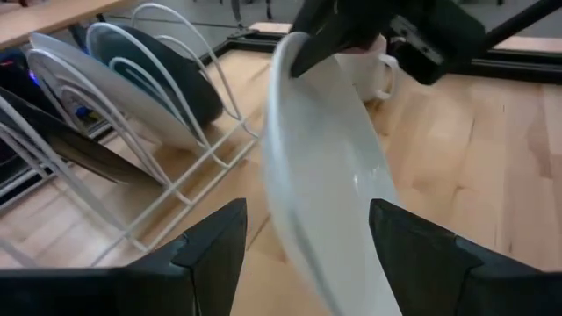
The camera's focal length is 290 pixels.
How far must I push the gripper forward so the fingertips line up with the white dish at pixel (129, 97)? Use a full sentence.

Depth-wise, along the approach, the white dish at pixel (129, 97) lies in front of the fingers by 19.7 cm.

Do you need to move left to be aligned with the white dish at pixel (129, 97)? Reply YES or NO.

YES

